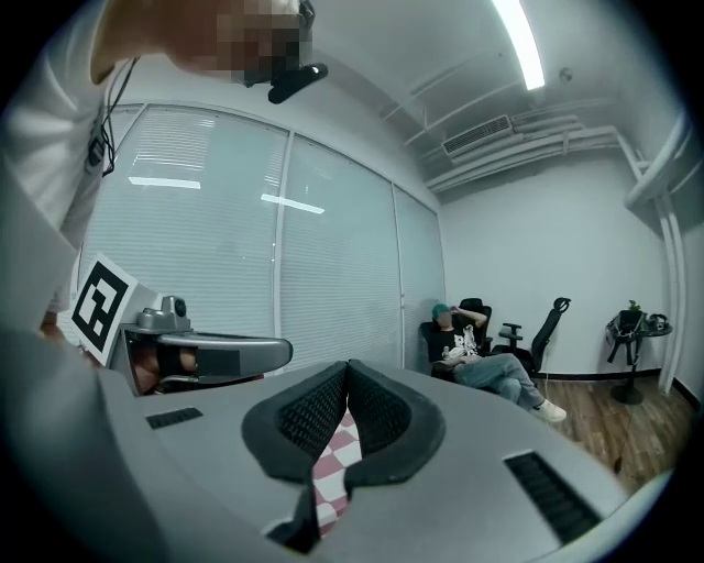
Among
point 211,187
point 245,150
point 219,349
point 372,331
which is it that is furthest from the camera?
point 372,331

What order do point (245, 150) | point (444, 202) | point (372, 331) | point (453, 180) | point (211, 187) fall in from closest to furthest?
point (211, 187) → point (245, 150) → point (372, 331) → point (453, 180) → point (444, 202)

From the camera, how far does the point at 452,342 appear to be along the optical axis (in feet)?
4.133

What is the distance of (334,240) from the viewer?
1086 mm

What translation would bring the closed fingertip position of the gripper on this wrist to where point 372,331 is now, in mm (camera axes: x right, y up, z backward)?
(181, -364, -1094)

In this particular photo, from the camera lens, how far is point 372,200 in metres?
1.360

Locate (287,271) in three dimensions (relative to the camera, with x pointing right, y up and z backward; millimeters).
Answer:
(-337, 27, -879)

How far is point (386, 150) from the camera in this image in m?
1.620

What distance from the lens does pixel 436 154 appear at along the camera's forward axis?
1.971 meters

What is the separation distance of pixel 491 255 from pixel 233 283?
2598mm

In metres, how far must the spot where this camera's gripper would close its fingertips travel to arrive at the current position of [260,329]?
0.826

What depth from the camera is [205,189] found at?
0.634m

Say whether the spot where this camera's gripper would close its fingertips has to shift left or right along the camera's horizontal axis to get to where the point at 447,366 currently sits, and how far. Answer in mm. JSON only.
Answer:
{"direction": "right", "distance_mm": 773}

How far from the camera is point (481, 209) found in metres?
1.855

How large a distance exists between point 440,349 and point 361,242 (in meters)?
1.143

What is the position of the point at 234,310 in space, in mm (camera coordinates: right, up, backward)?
(-552, -168, -703)

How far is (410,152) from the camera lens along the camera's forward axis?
2002 millimetres

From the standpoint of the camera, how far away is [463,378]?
92.9 centimetres

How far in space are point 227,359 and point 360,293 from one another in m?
1.090

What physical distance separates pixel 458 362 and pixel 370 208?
56.54 inches

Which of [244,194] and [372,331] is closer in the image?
[244,194]

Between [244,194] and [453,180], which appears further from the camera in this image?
[453,180]

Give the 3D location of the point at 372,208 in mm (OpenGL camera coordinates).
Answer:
(198, 575, -1349)

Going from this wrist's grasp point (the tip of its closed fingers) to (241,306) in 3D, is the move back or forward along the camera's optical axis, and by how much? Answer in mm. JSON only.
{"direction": "forward", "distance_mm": 619}

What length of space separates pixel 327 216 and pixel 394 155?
1398 millimetres

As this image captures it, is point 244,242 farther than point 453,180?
No

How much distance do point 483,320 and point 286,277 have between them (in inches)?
65.37
